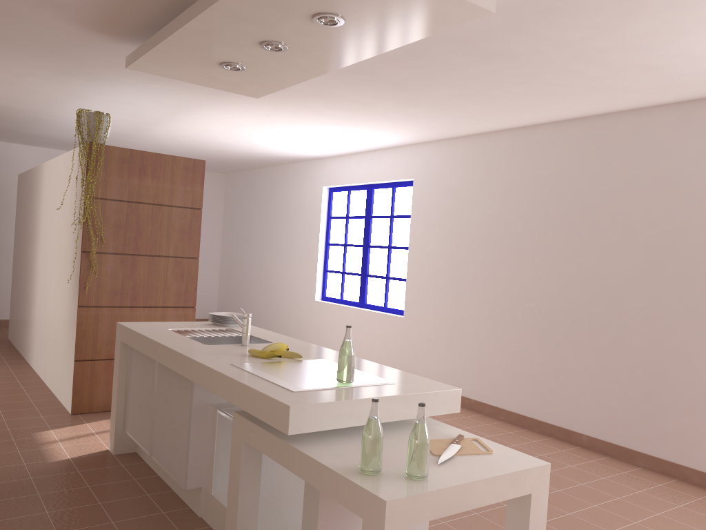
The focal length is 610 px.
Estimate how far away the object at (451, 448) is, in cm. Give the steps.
Opposite edges: (463, 435), (438, 464)
True size ~ 13.7 cm
Size in pixels = sqrt((463 - 438)**2 + (464 - 435)**2) = 38 px
Distance = focal length * true size / size in pixels = 610 * 13.7 / 38 = 219.9 cm
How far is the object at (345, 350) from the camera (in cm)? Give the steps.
Opposite edges: (349, 325), (345, 383)
True size ~ 23.5 cm
Size in pixels = sqrt((349 - 345)**2 + (383 - 325)**2) = 58 px
Distance = focal length * true size / size in pixels = 610 * 23.5 / 58 = 247.2 cm
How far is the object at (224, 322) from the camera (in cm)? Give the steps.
Opposite edges: (210, 322), (234, 321)
True size ~ 16.3 cm
Size in pixels = sqrt((234 - 210)**2 + (322 - 321)**2) = 24 px
Distance = focal length * true size / size in pixels = 610 * 16.3 / 24 = 414.3 cm
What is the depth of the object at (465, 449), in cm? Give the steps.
Opposite edges: (429, 450), (490, 448)
True size ~ 22.1 cm
Size in pixels = sqrt((490 - 429)**2 + (450 - 448)**2) = 61 px
Distance = focal length * true size / size in pixels = 610 * 22.1 / 61 = 221.0 cm
